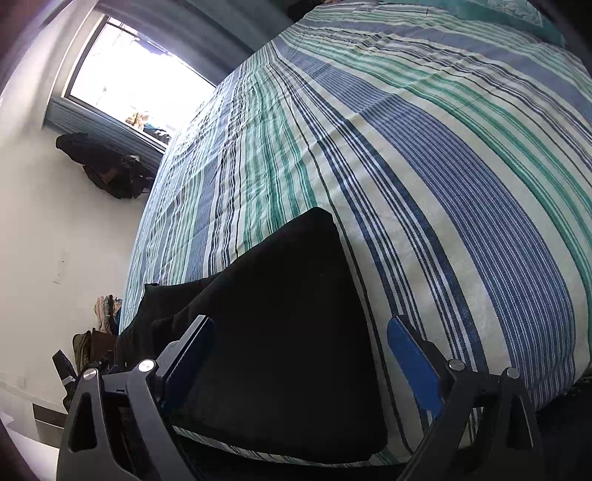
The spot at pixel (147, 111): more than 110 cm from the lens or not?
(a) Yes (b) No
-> a
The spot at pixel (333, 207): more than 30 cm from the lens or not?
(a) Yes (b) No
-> b
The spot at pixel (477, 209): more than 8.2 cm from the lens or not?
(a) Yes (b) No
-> a
